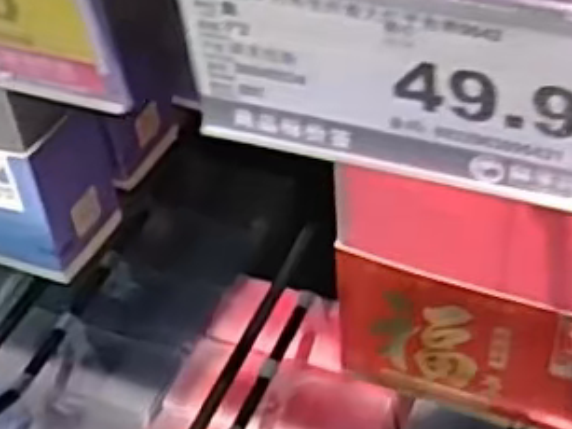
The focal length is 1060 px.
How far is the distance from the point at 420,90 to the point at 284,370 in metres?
0.375

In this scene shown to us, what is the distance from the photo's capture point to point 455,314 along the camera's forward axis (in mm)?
348

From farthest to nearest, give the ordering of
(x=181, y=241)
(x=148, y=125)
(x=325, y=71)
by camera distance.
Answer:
(x=181, y=241) → (x=148, y=125) → (x=325, y=71)

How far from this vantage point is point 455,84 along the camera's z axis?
19.4 centimetres

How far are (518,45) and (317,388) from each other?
1.258 feet

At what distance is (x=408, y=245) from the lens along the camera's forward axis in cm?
33.9

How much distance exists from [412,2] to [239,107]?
0.166 feet

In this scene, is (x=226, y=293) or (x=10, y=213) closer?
(x=10, y=213)

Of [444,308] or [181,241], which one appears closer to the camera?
[444,308]

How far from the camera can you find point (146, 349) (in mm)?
579

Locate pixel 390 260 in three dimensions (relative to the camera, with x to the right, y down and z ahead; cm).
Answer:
(3.4, 1.5, 34.7)

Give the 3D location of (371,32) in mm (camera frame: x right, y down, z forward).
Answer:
(16, -33, 194)

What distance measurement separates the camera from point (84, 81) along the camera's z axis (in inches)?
9.33

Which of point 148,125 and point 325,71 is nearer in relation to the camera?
point 325,71

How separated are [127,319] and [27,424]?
0.082 m

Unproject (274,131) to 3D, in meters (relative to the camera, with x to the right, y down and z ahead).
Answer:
(-0.002, -0.017, 0.222)

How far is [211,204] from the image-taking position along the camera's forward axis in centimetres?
64.4

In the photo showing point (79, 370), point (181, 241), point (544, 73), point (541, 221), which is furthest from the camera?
point (181, 241)

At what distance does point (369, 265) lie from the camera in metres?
0.355

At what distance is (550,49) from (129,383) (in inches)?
16.57

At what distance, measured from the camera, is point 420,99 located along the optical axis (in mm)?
200

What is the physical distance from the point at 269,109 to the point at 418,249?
0.131 metres

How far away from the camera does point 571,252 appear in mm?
308
